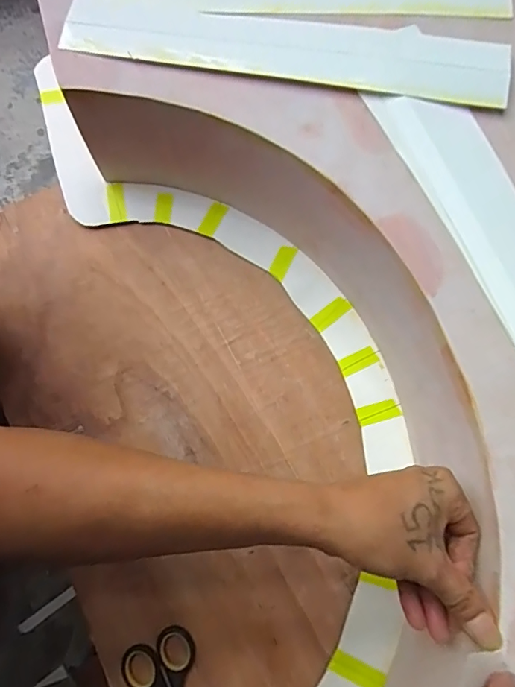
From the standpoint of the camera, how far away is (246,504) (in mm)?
278

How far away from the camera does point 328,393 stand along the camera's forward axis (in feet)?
1.50

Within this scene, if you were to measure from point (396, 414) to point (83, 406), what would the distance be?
1.010 feet

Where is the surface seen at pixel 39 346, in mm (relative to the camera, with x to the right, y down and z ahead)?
(-222, 3, 465)

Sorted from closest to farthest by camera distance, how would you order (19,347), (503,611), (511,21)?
(503,611), (511,21), (19,347)

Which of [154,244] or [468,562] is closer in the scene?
[468,562]

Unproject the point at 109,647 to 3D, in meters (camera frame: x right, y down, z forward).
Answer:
(-0.131, 0.268, 0.409)

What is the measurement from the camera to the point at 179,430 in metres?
0.45

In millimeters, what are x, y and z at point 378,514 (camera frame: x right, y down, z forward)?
(73, 103, 283)

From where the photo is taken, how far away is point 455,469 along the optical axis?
353 millimetres

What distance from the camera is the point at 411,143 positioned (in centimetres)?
35.3

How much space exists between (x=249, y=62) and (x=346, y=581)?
0.45 metres

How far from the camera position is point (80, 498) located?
10.45 inches

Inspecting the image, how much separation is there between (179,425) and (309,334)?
15.8 centimetres

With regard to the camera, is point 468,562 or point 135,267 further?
point 135,267

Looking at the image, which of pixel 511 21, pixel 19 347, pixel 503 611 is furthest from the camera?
pixel 19 347

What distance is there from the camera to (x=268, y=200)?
0.45 m

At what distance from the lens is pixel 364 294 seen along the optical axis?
1.390ft

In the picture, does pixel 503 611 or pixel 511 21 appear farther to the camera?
pixel 511 21

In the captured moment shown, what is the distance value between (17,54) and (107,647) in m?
0.97

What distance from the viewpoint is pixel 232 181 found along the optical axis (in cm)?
45.3

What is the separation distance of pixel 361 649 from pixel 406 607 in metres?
0.11

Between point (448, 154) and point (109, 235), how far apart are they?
1.103 feet
